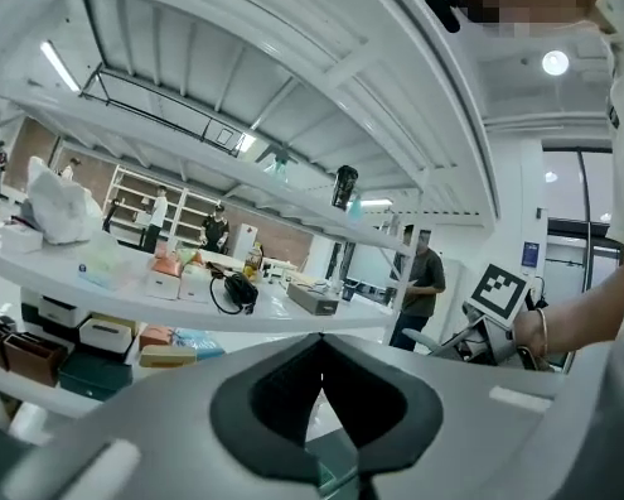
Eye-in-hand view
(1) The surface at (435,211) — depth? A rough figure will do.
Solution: The depth is 382 cm.
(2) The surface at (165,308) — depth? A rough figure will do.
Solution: The depth is 41 cm.
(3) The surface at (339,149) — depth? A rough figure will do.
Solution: The depth is 99 cm.
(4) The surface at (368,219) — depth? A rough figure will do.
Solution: The depth is 487 cm.
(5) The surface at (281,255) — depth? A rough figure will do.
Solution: The depth is 633 cm.
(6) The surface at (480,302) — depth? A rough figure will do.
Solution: The depth is 17 cm.
